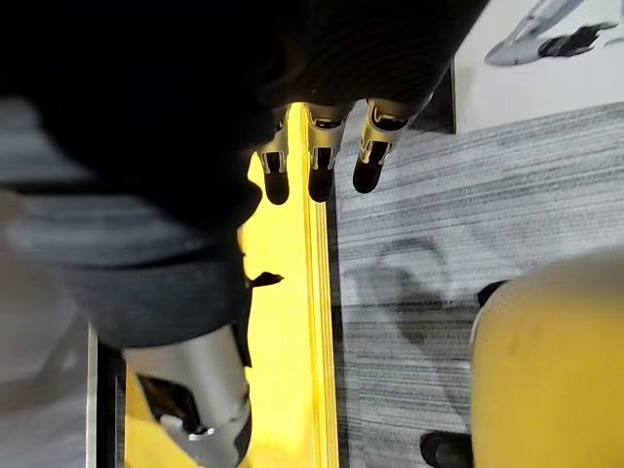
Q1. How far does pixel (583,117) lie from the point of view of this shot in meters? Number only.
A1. 0.411

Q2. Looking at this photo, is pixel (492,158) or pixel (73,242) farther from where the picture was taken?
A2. pixel (492,158)

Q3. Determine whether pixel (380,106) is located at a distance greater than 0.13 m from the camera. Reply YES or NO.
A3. NO.

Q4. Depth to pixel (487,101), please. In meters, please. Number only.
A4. 0.389

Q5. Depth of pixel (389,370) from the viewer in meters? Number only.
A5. 0.508

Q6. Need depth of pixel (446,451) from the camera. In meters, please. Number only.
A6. 0.441

